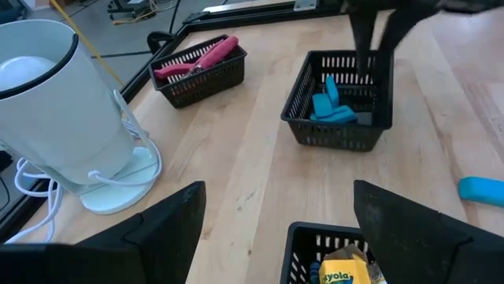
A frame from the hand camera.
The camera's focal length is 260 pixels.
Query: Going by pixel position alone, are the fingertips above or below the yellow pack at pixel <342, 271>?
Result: above
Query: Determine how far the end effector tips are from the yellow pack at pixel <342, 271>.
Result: 10.6 centimeters
